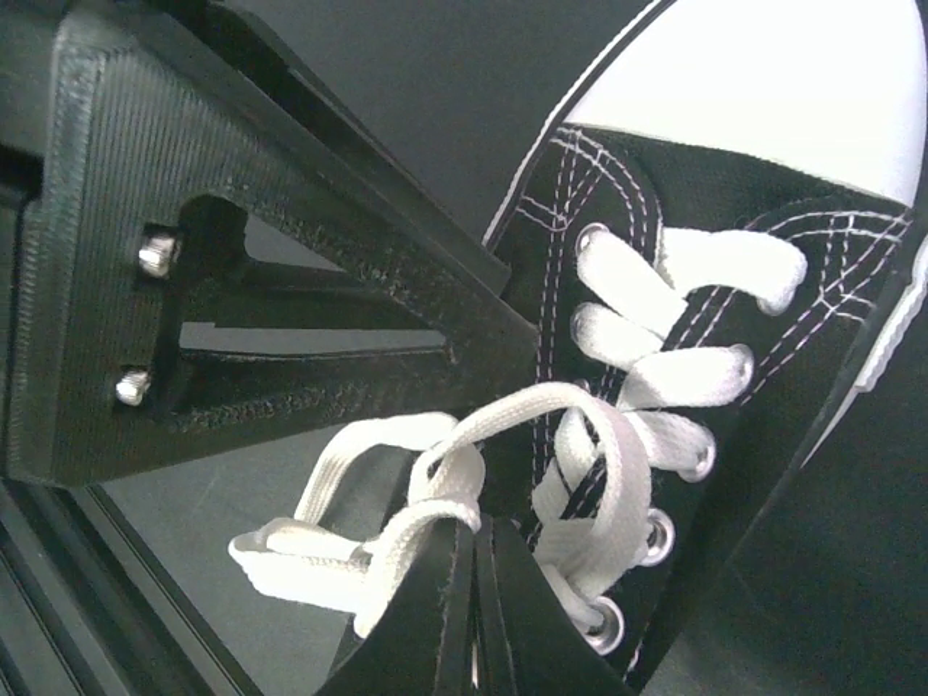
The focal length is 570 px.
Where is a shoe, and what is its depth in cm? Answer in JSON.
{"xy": [706, 235], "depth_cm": 10.4}
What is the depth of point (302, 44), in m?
0.219
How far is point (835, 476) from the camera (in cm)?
12.6
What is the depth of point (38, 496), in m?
0.239
